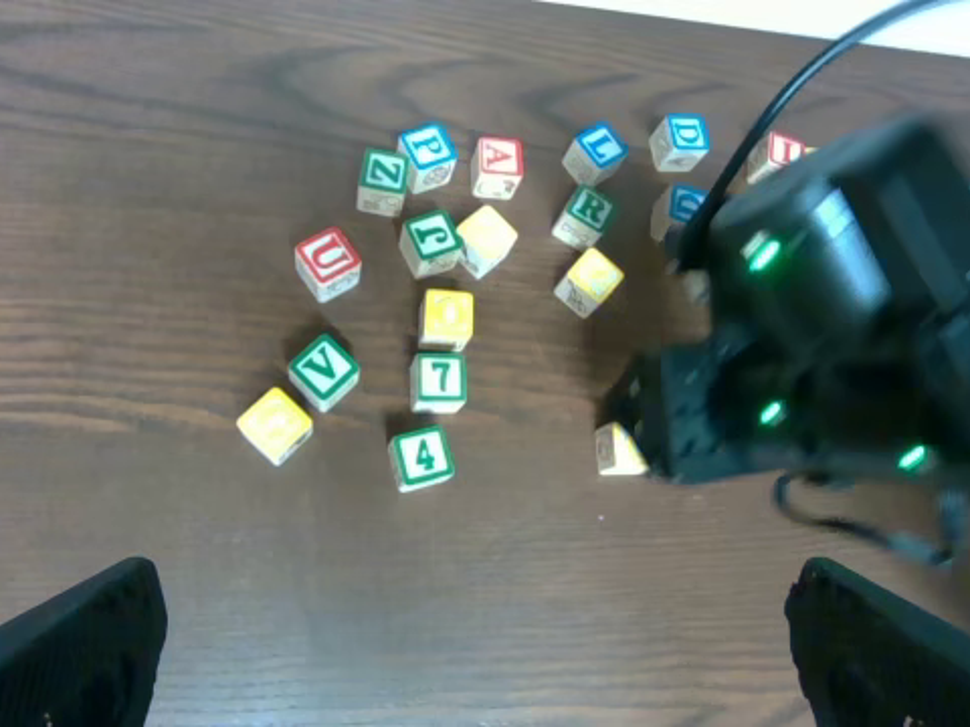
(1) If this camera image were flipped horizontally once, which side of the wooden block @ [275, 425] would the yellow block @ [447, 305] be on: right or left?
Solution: left
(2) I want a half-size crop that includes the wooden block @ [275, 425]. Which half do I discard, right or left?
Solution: right
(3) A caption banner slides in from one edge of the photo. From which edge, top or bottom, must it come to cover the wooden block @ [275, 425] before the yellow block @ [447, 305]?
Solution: bottom
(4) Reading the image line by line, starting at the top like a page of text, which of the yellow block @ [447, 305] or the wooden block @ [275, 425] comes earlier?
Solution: the yellow block
